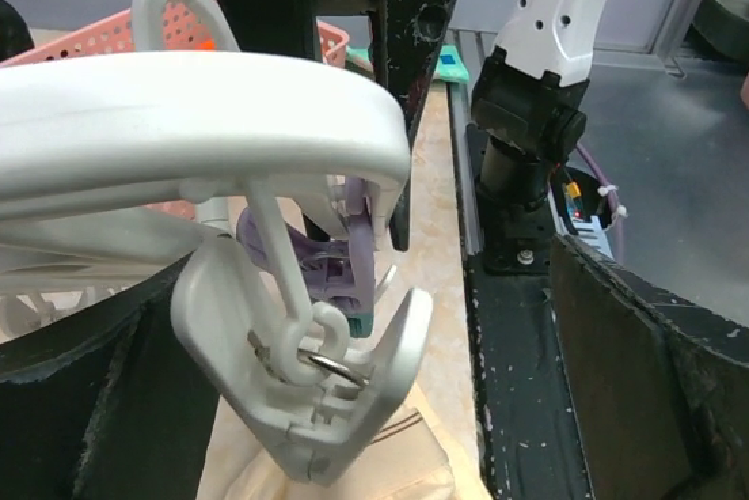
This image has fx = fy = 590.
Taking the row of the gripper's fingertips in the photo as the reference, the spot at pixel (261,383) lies below it.
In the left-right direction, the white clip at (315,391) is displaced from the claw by 1 centimeter left.
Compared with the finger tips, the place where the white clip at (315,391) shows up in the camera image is lower.
